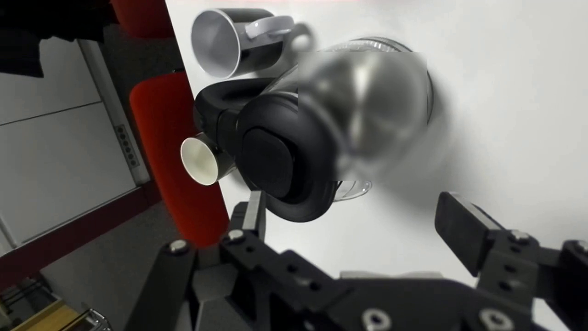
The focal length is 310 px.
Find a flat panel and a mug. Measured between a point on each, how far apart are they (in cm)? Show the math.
Flat panel: at (267, 162), depth ~ 25.6 cm
Mug: at (200, 161), depth ~ 57.6 cm
Difference in the image plane ~ 14.6 cm
Depth difference = 57.6 - 25.6 = 32.0 cm
Total distance = sqrt(difference in the image plane**2 + depth difference**2) = sqrt(14.6**2 + 32.0**2) = 35.2 cm
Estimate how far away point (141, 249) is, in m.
2.73
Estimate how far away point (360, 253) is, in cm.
53.7
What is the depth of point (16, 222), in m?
1.62
